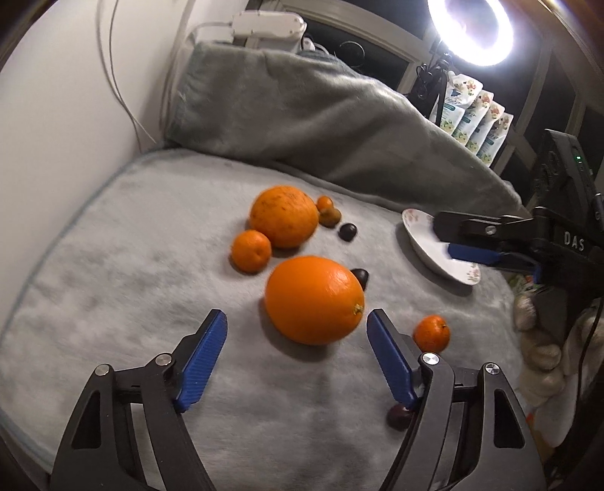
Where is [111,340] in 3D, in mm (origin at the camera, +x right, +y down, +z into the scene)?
(-130, 63, 114)

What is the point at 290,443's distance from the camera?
0.362ft

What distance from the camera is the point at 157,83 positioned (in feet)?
0.808

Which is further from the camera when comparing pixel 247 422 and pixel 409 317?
pixel 409 317

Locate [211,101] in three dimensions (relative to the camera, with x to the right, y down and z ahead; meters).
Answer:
(-0.135, -0.234, 0.290)

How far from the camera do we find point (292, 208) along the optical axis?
0.731 ft

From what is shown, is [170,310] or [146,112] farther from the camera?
[146,112]

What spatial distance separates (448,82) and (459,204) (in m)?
0.390

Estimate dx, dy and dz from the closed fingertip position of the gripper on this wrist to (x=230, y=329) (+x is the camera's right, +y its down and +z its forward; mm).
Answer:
(-50, 23, 30)

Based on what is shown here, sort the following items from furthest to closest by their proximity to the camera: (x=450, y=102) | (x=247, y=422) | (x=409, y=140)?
(x=450, y=102) > (x=409, y=140) > (x=247, y=422)

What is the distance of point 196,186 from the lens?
0.276m

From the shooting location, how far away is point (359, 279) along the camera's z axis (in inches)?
8.91

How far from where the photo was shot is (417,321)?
0.227 m

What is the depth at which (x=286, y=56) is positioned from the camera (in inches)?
10.00

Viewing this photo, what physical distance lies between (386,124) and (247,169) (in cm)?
24.4

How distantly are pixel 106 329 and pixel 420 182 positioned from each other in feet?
1.641

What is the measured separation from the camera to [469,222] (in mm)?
106

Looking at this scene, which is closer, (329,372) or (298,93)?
(329,372)

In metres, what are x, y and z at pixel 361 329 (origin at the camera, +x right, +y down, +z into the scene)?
(0.059, 0.072, 0.198)

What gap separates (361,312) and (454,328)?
18.8cm

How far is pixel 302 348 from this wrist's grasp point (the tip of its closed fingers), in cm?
5.5

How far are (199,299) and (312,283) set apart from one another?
3.59 inches

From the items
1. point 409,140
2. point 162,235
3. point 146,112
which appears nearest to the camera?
point 162,235

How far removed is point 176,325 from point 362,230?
0.269 m

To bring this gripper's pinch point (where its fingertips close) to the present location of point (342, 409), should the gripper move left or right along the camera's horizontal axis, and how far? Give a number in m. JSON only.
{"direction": "right", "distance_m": 0.033}

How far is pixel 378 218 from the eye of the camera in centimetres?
37.1

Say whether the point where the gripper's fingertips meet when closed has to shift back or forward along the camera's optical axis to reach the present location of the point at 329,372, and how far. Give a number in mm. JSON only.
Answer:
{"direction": "forward", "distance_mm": 28}
